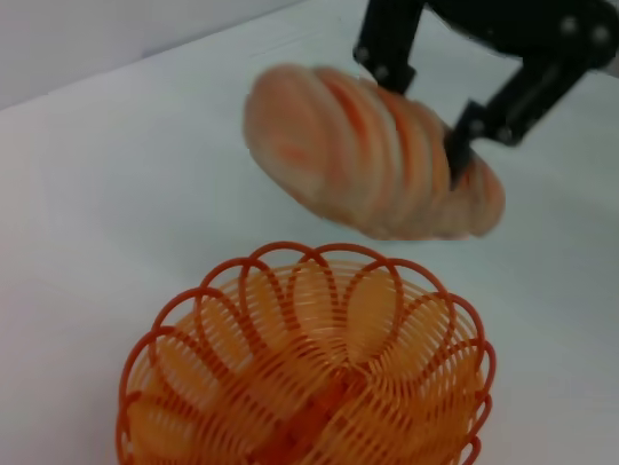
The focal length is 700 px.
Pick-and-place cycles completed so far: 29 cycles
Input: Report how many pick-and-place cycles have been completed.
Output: So far, 29 cycles have been completed.
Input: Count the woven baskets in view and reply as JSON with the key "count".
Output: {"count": 1}
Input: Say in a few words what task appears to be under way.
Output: Moving a bread-like item with a basket nearby.
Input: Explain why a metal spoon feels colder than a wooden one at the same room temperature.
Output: Metal conducts heat away from your hand faster than wood does.
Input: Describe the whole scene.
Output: A dark gripper holds a pale orange-brown, ridged item that looks like a bread roll. Below it, an orange woven basket with a looped rim sits on a plain, pale surface.
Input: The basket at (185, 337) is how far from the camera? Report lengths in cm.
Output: 27.9cm
